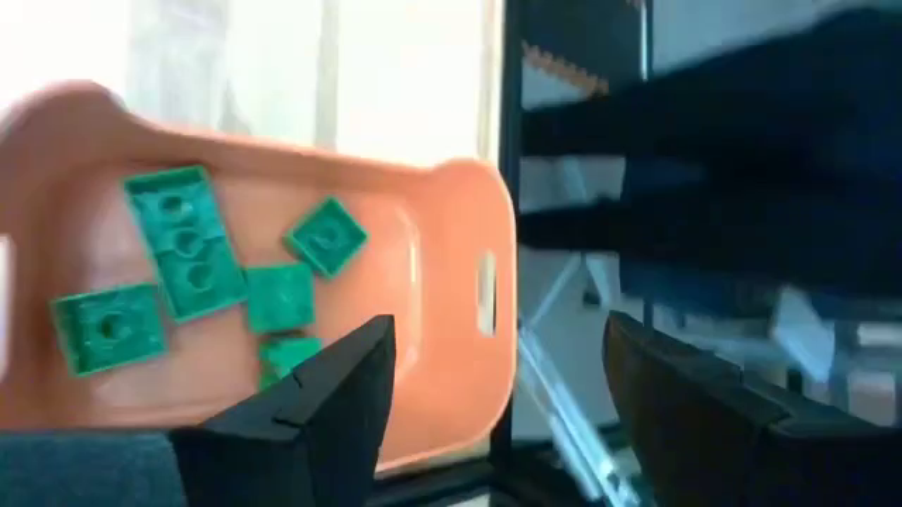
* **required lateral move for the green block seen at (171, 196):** Left.
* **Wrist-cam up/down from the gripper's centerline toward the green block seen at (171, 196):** Up.
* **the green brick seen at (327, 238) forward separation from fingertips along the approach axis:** 14cm.
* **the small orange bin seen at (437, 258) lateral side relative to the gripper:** Left.
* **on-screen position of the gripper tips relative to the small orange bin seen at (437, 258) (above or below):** Below.
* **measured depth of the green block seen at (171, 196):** 20cm.
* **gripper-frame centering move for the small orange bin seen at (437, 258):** Left: 2cm; down: 4cm.
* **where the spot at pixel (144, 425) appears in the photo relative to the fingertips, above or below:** Below.
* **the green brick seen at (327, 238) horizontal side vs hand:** Left.
